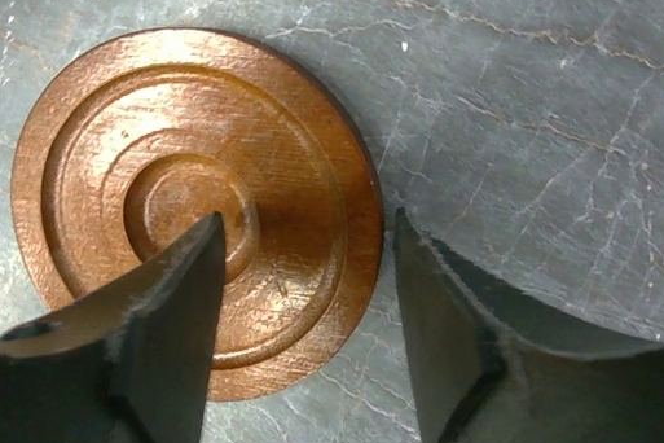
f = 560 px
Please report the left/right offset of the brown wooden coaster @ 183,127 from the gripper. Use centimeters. left by 3.4
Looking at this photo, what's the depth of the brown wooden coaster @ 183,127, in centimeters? 15.2
